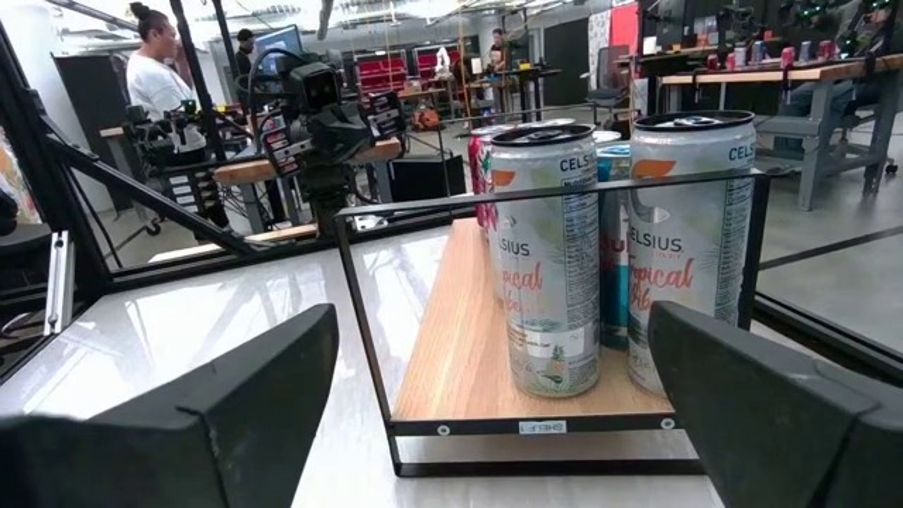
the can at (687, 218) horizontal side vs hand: Right
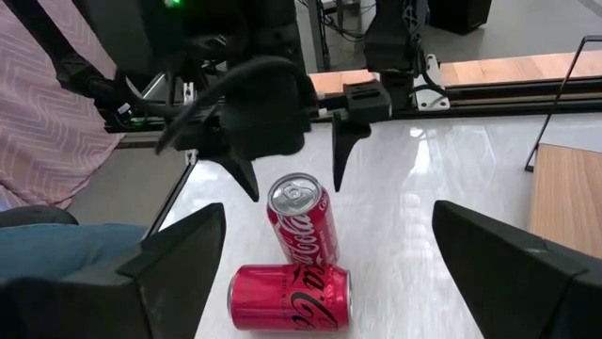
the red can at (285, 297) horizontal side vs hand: Left
